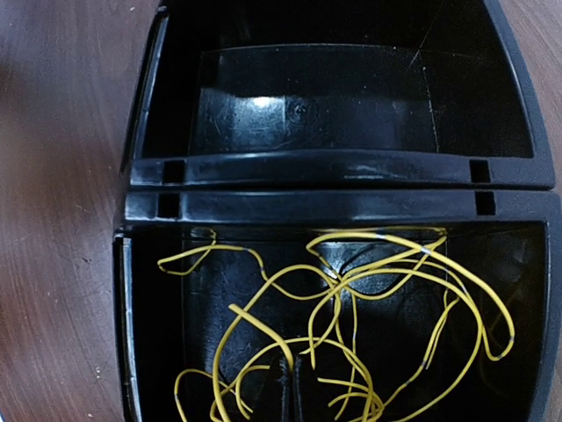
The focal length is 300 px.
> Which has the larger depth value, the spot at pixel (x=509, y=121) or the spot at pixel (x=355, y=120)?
the spot at pixel (x=355, y=120)
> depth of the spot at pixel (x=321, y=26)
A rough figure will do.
15 centimetres
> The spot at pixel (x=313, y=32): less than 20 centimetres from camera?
yes
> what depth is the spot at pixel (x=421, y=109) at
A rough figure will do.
16 centimetres
